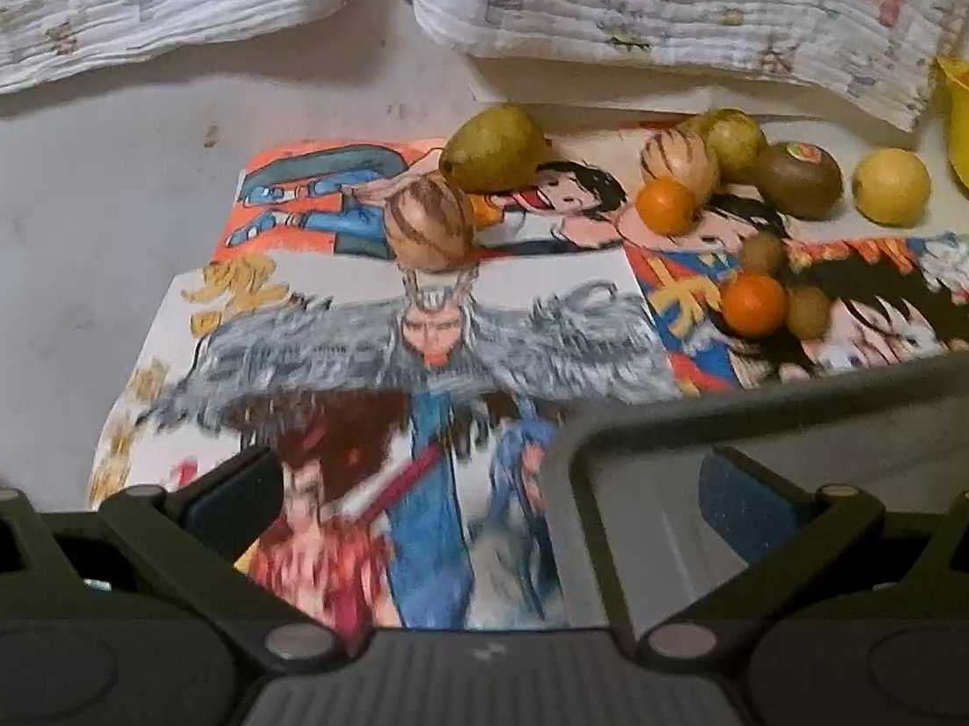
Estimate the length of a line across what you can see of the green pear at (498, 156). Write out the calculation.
Physical size ≈ 6.0 cm
Endpoints: (464, 124), (529, 185)
Apparent size = √((529 − 464)² + (185 − 124)²) = 89 px
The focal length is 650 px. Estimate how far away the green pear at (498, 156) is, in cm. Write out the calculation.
Depth = focal length × physical size ÷ apparent size = 650 × 6.0 ÷ 89 = 43.8 cm
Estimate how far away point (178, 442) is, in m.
0.24
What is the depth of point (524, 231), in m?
0.40
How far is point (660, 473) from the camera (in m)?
0.24
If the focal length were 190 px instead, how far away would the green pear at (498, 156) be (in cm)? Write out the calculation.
Depth = focal length × physical size ÷ apparent size = 190 × 6.0 ÷ 89 = 12.8 cm
